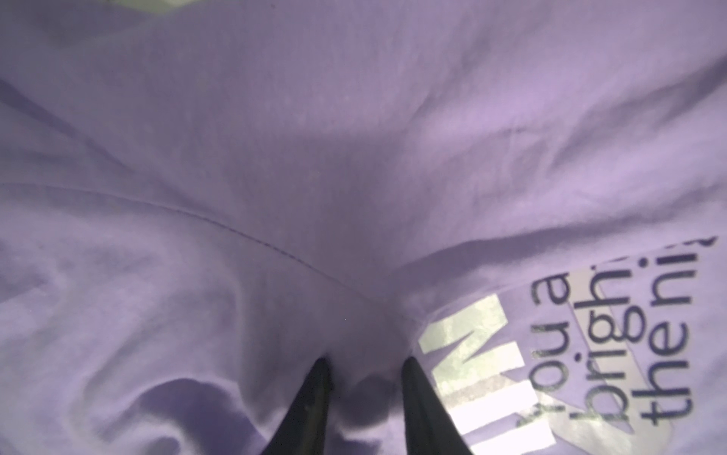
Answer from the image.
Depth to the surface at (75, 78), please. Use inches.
3.2
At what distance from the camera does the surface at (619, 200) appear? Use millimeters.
79
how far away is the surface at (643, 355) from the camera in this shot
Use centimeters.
9.1
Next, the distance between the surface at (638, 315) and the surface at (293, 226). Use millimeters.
124
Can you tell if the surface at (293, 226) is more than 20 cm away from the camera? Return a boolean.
false
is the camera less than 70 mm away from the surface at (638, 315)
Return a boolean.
false
